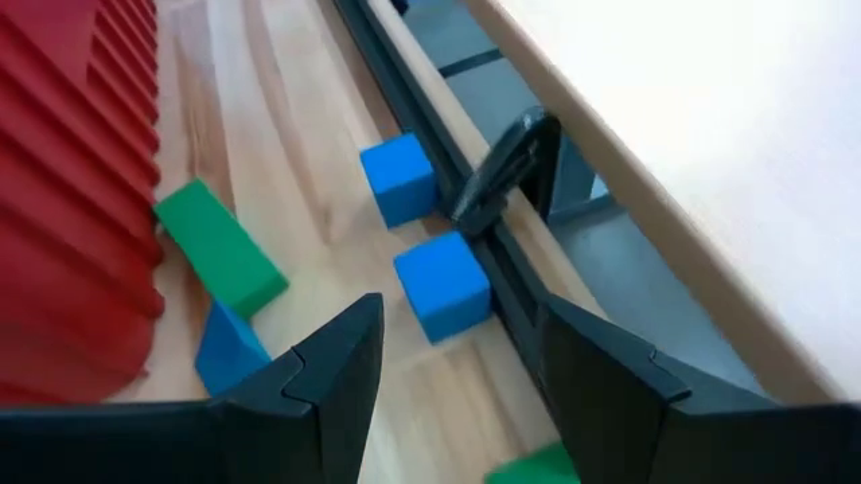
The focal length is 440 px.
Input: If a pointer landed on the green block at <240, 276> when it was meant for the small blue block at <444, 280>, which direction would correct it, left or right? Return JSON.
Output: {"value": "right"}
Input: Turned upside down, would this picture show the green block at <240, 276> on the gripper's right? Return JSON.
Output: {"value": "yes"}
